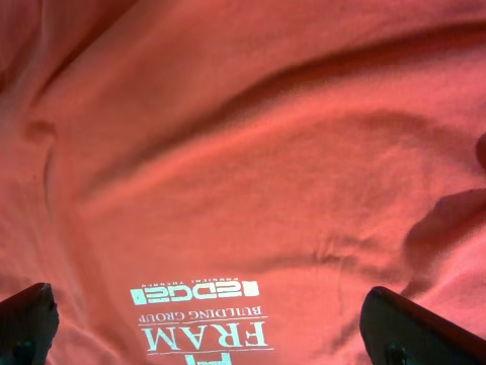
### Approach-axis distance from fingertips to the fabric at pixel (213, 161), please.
Approx. 0.125 m.

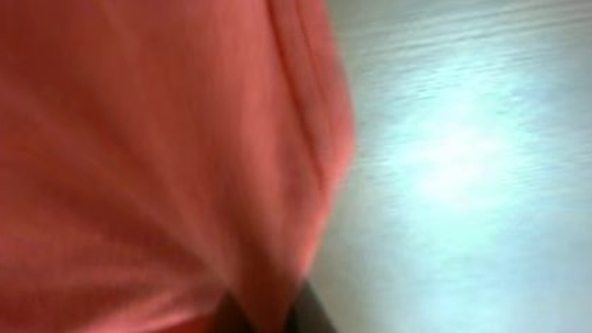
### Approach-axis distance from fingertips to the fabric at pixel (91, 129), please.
Approx. 0.059 m.

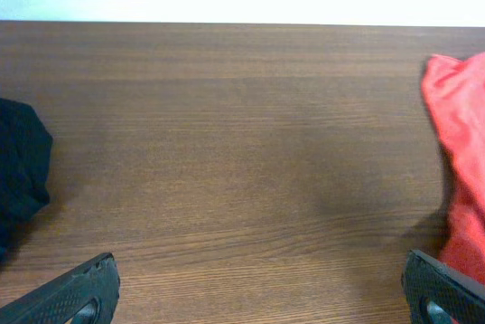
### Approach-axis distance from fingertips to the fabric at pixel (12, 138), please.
Approx. 0.210 m.

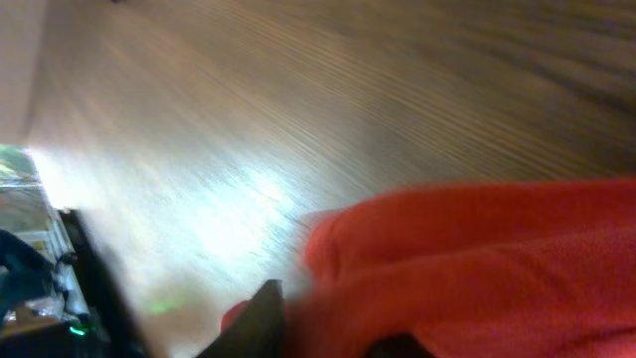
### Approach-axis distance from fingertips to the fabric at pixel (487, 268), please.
Approx. 0.014 m.

